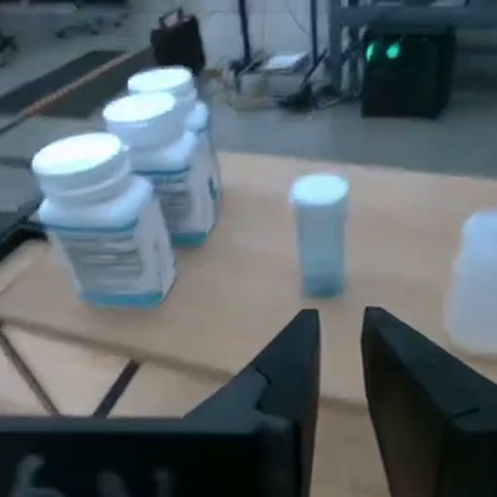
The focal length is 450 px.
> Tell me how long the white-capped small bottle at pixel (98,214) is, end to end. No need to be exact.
It's about 4 inches long.
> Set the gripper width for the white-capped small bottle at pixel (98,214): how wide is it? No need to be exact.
I'd say 2 inches.
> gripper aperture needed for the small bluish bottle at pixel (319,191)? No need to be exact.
About 1 inch, judging by the image.
